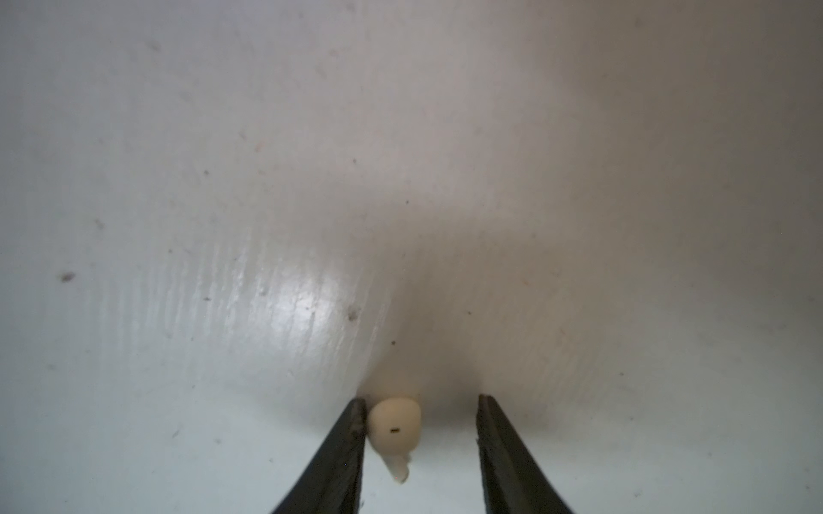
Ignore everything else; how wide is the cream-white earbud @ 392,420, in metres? Roughly 0.016 m.
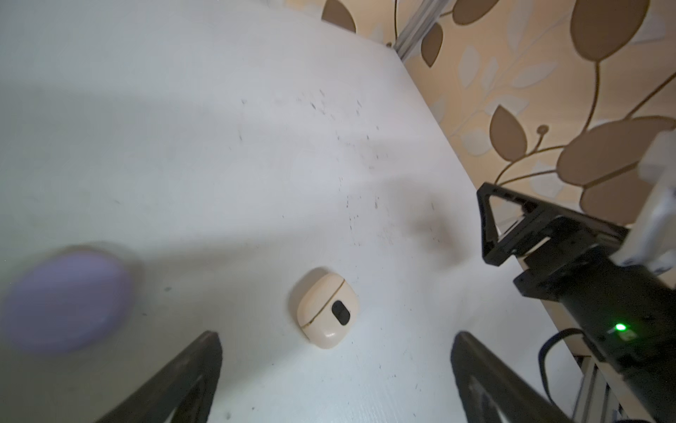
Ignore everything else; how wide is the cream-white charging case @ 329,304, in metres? Roughly 0.052 m.
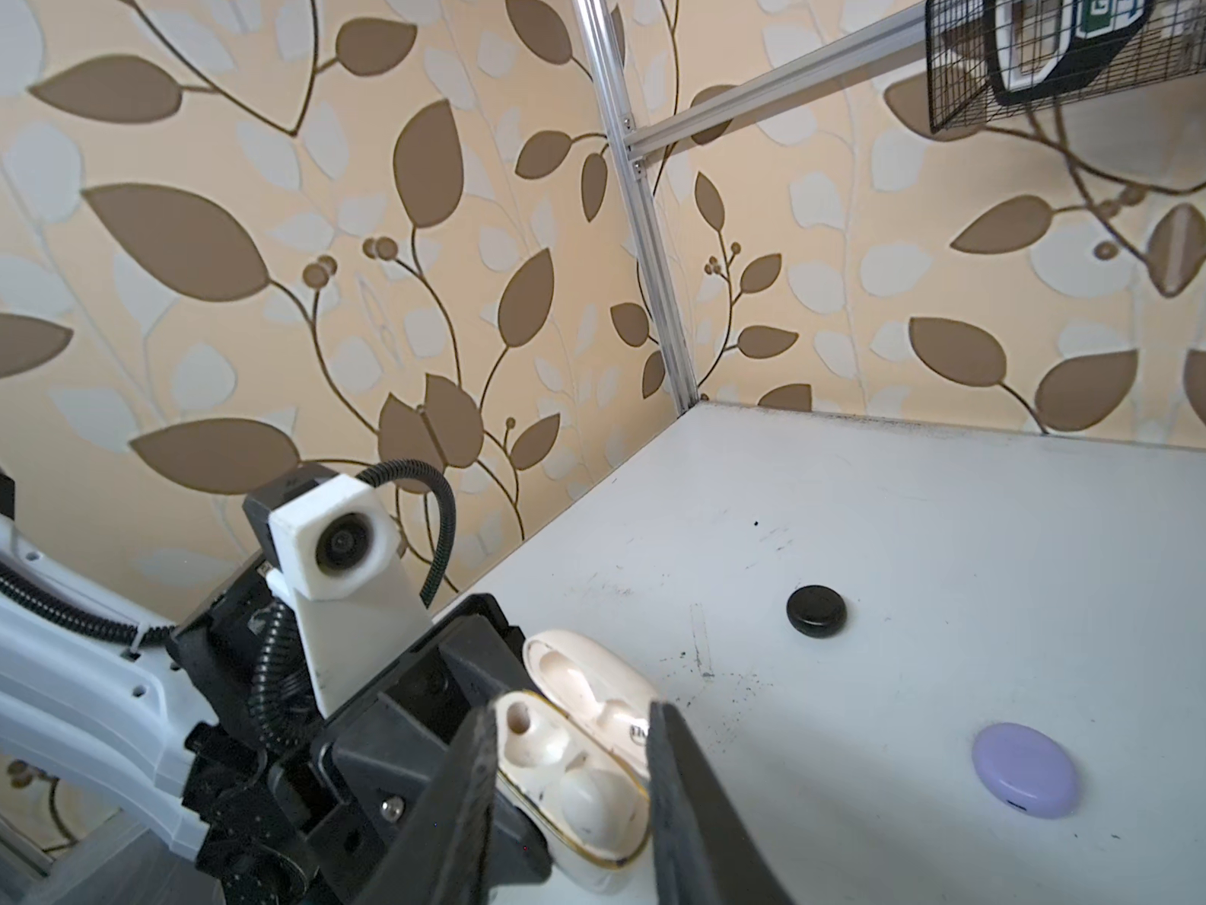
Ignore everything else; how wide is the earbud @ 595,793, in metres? Roughly 0.019 m.
